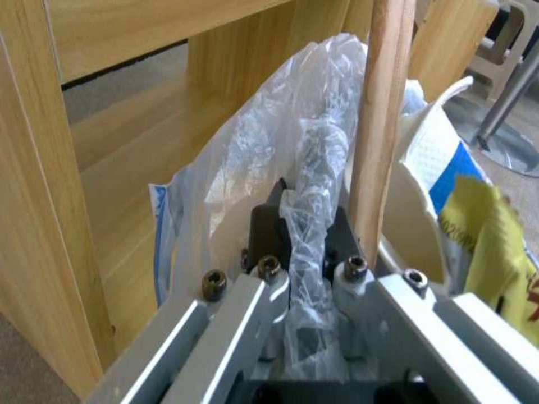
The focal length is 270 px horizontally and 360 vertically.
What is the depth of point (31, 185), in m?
0.16
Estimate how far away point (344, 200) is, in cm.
13.7
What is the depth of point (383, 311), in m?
0.08
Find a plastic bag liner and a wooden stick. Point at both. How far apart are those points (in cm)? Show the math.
Plastic bag liner: at (292, 132), depth ≈ 13.5 cm
Wooden stick: at (392, 24), depth ≈ 11.6 cm
Offset in the image plane ≈ 5.2 cm
Depth offset = 13.5 - 11.6 = 1.9 cm
Straight-line distance = √(offset in the image plane² + depth offset²) = √(5.2² + 1.9²) = 5.5 cm
